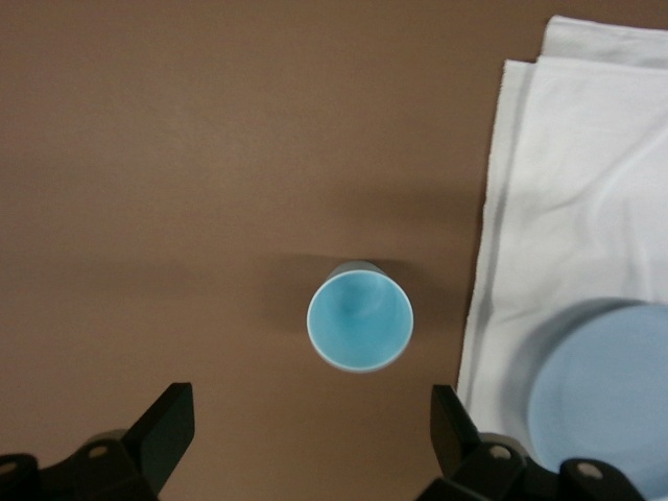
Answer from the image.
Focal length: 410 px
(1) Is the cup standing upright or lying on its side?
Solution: Standing upright
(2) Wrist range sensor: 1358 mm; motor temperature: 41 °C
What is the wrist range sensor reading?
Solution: 1358 mm
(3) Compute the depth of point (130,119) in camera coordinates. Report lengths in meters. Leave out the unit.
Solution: 0.345
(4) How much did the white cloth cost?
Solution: The photo can't tell us what the cloth cost.
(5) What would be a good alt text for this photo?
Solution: A robot gripper above a brown surface with a blue cup, a white cloth and a round pale blue object.
